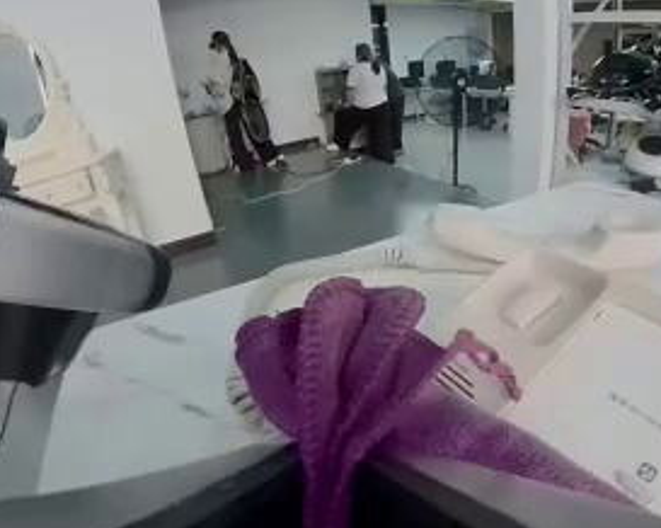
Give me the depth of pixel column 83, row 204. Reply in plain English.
From the viewpoint of this photo, pixel column 83, row 204 is 156.9 centimeters away.

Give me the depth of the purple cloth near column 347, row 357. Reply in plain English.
From the viewpoint of this photo, the purple cloth near column 347, row 357 is 10.4 centimeters away.

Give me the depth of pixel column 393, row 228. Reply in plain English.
From the viewpoint of this photo, pixel column 393, row 228 is 236.8 centimeters away.

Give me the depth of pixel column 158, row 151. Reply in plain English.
From the viewpoint of this photo, pixel column 158, row 151 is 201.3 centimeters away.

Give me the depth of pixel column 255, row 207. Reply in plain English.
From the viewpoint of this photo, pixel column 255, row 207 is 303.1 centimeters away.

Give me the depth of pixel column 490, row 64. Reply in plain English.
From the viewpoint of this photo, pixel column 490, row 64 is 410.5 centimeters away.

